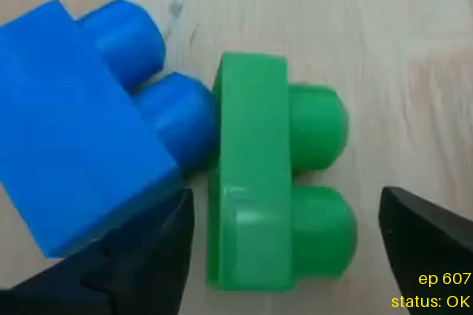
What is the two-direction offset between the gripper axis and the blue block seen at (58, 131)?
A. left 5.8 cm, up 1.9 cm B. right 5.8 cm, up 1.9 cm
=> A. left 5.8 cm, up 1.9 cm
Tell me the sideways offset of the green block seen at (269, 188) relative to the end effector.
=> left 0.4 cm
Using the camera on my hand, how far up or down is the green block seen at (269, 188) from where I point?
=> up 0.6 cm
